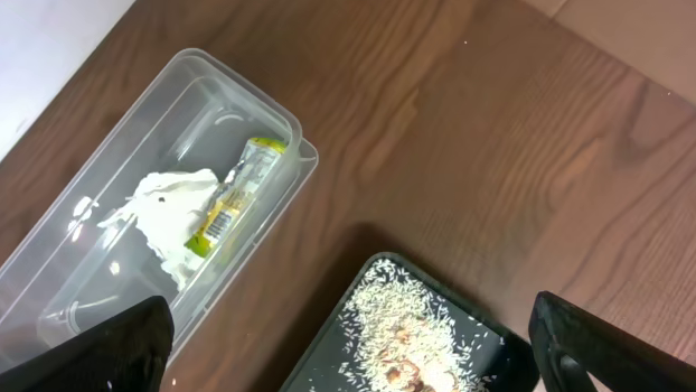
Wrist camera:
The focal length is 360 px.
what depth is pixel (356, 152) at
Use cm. 39.7 centimetres
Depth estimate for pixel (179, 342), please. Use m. 0.373 metres
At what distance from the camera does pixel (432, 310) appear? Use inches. 14.6 inches
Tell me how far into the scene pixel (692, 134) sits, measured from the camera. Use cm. 39.5 centimetres
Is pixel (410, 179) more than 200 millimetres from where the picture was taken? yes
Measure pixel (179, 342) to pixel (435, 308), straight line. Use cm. 26.7 centimetres
